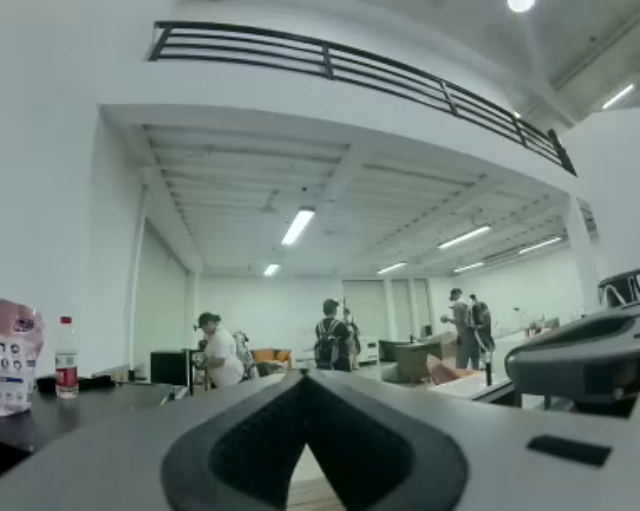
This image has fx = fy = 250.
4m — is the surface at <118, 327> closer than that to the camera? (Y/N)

Y

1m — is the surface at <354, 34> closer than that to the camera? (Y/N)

N

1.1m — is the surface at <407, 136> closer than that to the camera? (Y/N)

N

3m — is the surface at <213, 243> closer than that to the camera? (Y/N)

N

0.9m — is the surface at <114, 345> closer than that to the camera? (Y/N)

N

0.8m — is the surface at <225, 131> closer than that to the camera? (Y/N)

N

